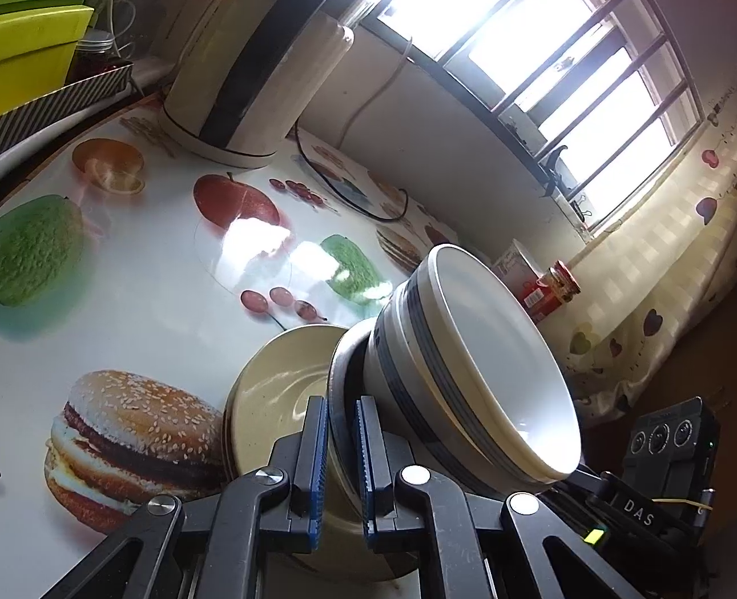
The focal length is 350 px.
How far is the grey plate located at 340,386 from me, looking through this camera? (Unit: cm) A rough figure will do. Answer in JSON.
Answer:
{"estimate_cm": 12}
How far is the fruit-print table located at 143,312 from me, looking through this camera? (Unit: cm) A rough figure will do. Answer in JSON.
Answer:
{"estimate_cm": 17}
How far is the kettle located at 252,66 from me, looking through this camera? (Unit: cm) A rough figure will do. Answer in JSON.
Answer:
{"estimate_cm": 24}
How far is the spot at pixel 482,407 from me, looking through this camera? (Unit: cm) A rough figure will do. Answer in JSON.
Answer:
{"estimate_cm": 9}
